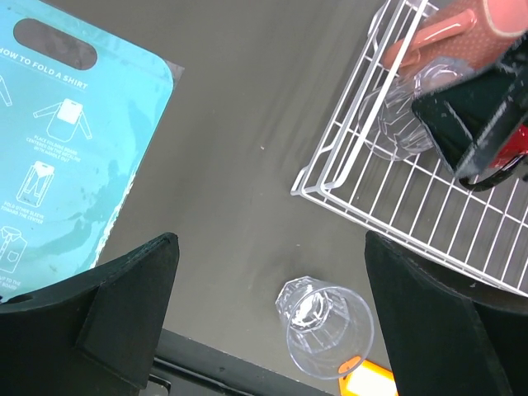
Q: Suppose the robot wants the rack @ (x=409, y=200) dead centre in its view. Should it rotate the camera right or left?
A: right
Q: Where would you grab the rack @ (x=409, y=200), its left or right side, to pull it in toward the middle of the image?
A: left
